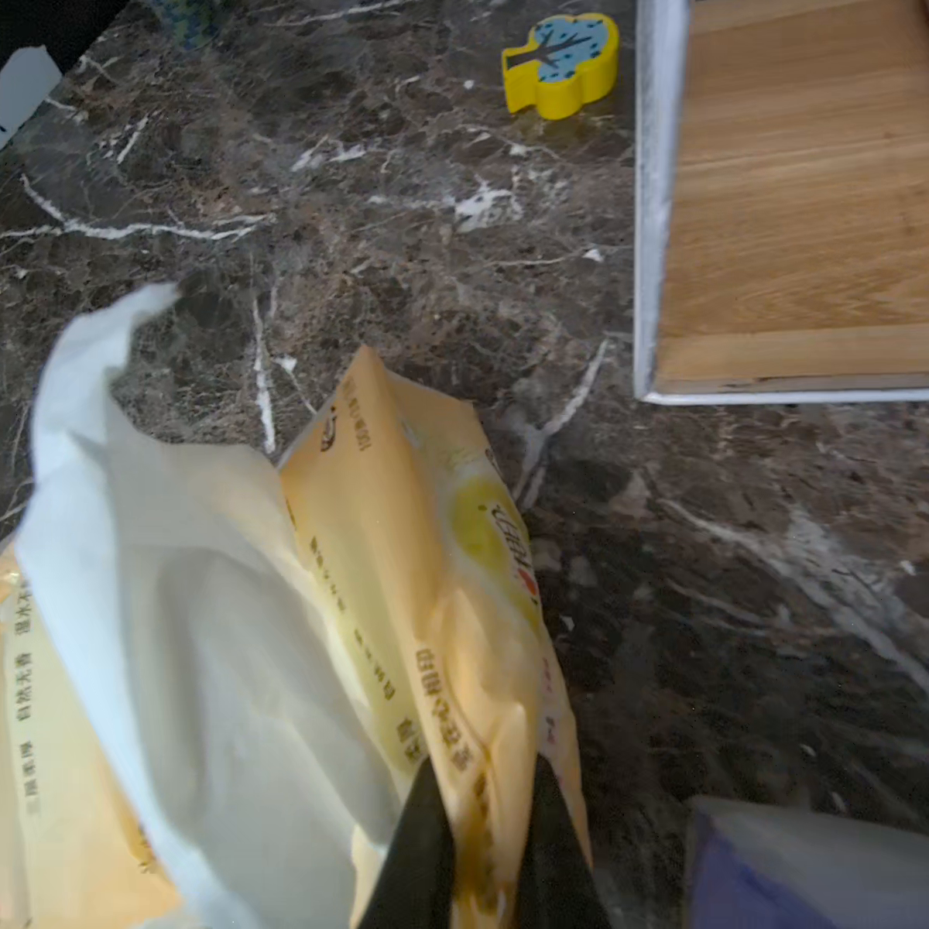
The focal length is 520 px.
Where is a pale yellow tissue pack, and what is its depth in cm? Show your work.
Position in the image: (409, 527)
Edge pixels: (345, 375), (527, 823)
Apparent size = √((527 − 345)² + (823 − 375)²) = 484 px
True size ≈ 9.5 cm
Distance from the camera = focal length × true size ÷ apparent size = 520 × 9.5 ÷ 484 = 10.2 cm
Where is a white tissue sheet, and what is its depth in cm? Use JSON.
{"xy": [275, 779], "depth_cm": 9.3}
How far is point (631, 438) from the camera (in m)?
0.186
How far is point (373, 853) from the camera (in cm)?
8.3
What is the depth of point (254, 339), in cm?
25.0
